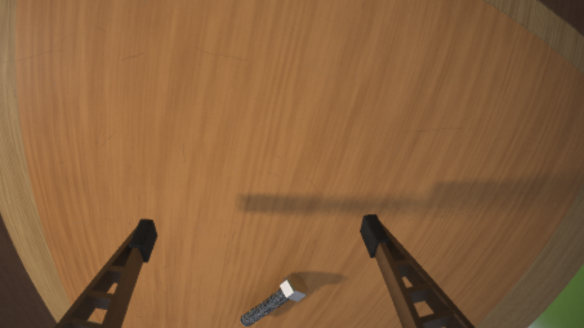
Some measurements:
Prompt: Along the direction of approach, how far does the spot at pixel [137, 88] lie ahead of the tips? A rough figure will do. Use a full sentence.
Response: Moving straight along its axis, the tool tip reaches the level of the spot at pixel [137, 88] after 2 cm.

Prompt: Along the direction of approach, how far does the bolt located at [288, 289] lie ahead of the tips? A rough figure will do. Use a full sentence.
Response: For the fingertips to be even with the bolt located at [288, 289], the arm must advance 1 cm.

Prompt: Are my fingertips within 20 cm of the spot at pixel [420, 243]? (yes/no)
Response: yes

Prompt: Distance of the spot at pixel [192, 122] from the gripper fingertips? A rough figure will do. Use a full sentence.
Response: The straight-line distance between the gripper tips and the spot at pixel [192, 122] is 6 cm.

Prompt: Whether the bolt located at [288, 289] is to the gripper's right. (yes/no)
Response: yes

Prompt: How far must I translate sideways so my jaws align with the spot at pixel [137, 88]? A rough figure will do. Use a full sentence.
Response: The horizontal offset in the image from the tool tip to the spot at pixel [137, 88] is 5 cm left.

